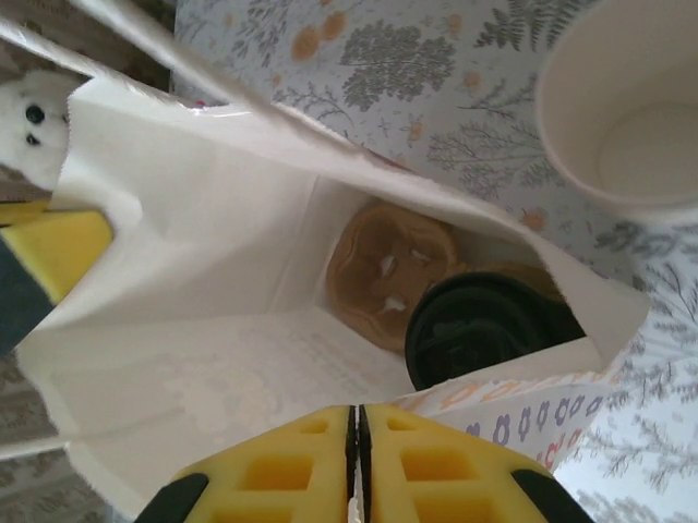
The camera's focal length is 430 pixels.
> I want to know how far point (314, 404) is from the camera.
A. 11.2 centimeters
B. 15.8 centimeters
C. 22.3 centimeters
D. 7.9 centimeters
C. 22.3 centimeters
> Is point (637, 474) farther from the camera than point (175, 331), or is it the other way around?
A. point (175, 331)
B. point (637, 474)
B. point (637, 474)
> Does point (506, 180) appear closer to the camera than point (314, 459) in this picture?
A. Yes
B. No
B. No
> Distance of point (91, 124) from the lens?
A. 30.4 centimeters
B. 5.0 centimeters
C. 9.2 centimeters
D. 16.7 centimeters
D. 16.7 centimeters
